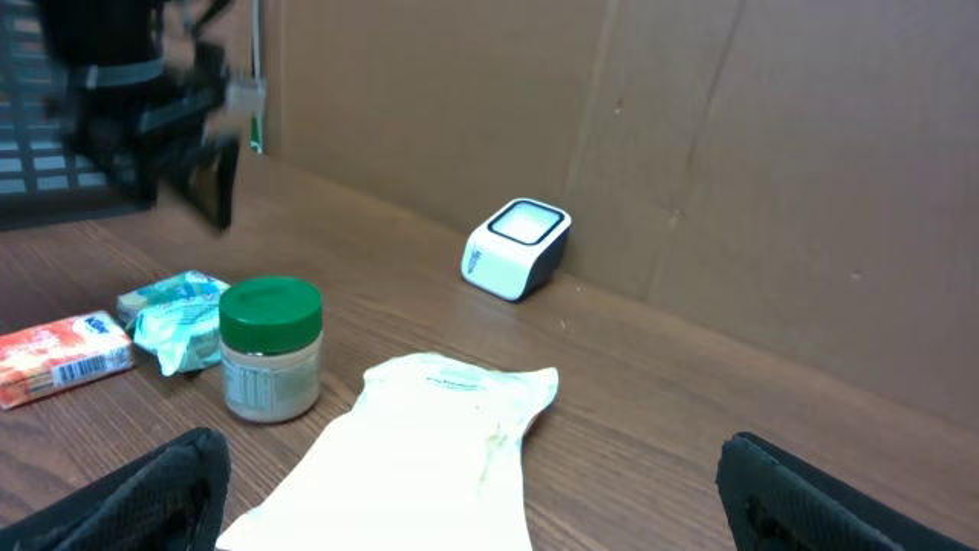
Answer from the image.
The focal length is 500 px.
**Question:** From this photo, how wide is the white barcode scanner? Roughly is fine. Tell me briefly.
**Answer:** Approximately 4 inches.

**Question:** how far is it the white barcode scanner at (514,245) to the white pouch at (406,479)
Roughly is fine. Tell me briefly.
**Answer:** It comes to 13 inches.

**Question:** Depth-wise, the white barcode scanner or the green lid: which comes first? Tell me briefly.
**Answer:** Should be the green lid.

